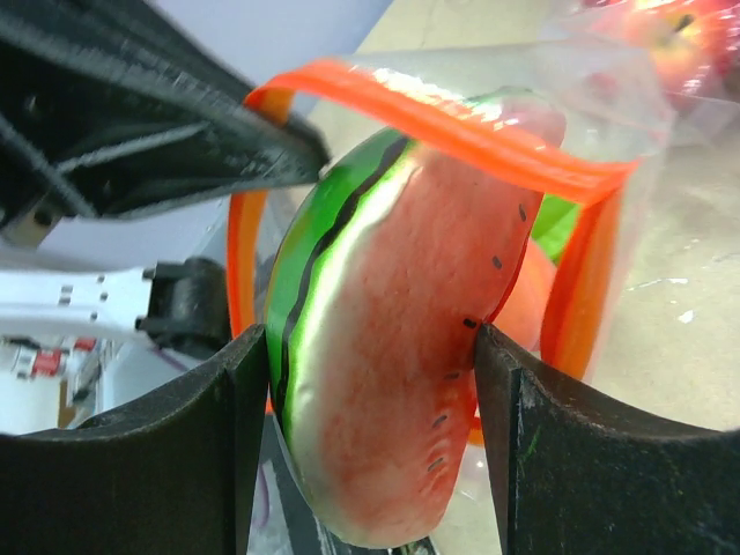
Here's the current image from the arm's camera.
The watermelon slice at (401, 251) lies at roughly 0.10 meters from the camera.
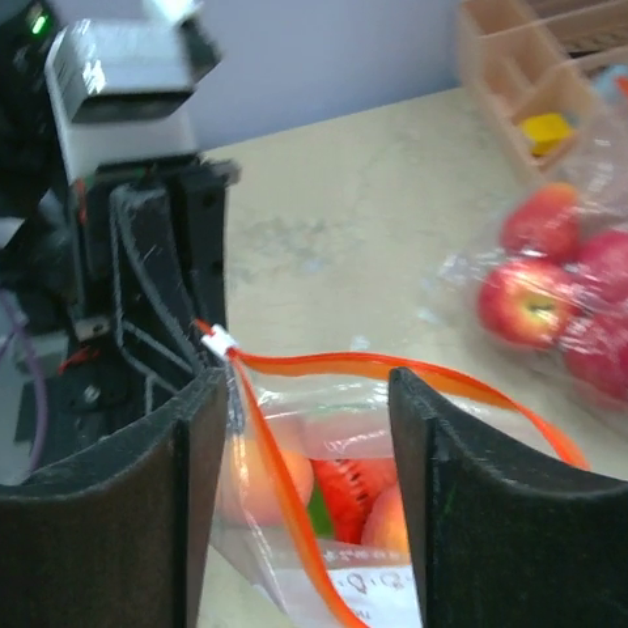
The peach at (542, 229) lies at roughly 0.42 meters from the camera.
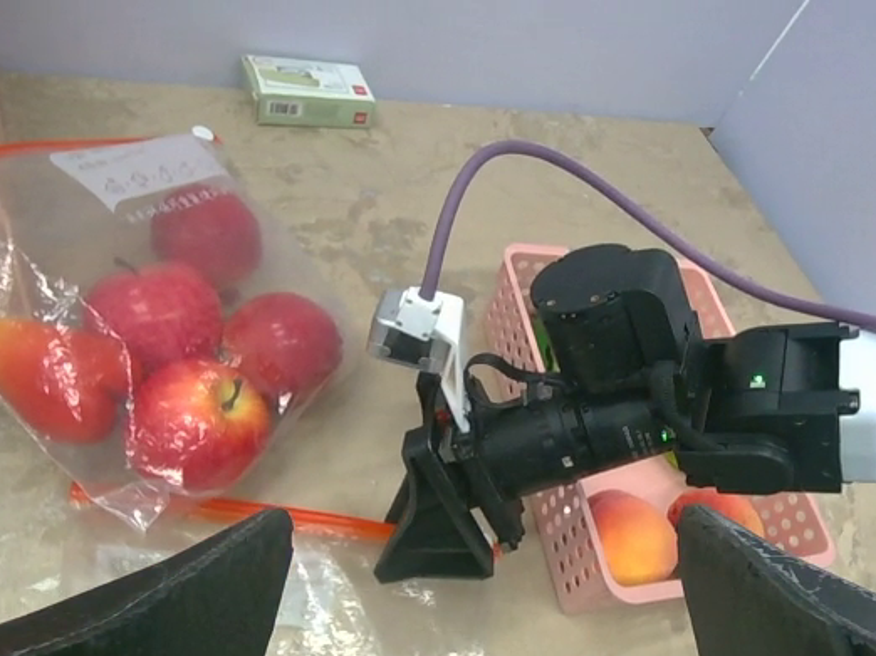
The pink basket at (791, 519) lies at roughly 0.52 meters from the camera.
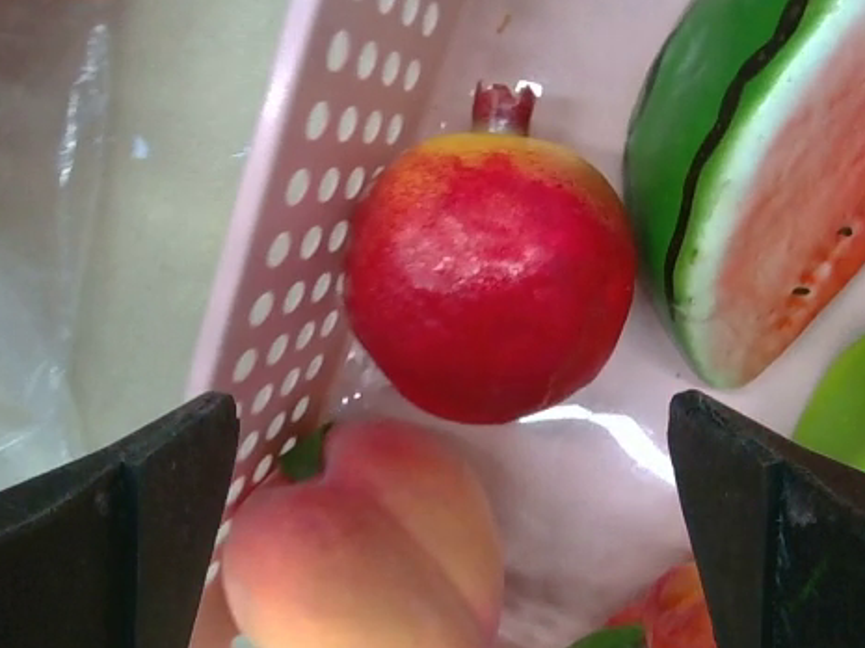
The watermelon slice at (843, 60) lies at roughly 0.14 meters from the camera.
